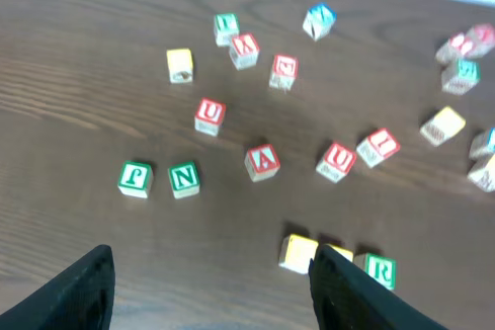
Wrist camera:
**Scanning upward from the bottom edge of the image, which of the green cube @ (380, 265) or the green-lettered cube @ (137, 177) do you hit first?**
The green cube.

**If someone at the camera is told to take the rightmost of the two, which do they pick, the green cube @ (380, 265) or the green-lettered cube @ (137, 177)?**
The green cube.

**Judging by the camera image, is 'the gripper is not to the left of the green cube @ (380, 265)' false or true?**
False.

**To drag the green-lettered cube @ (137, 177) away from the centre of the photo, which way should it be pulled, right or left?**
Left.

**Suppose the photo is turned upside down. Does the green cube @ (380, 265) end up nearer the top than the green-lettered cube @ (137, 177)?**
Yes.

